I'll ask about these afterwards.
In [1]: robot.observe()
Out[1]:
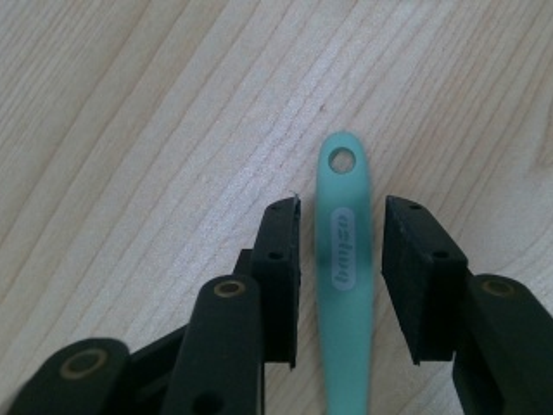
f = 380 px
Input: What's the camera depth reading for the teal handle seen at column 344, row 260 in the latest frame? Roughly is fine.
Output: About 11 cm
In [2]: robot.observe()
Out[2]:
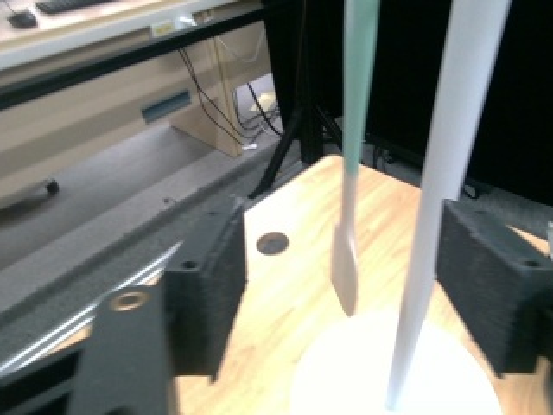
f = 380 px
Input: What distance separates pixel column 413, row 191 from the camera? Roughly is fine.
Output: About 62 cm
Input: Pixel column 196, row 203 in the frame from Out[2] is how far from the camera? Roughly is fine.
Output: About 162 cm
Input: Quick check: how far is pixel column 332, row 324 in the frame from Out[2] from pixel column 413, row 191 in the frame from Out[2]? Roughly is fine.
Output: About 29 cm
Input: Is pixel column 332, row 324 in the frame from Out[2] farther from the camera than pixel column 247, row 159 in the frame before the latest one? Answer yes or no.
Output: Yes
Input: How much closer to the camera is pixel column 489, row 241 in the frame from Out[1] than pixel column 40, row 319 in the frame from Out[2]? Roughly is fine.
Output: 114 cm
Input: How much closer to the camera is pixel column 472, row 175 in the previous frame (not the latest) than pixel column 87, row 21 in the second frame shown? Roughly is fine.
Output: 108 cm
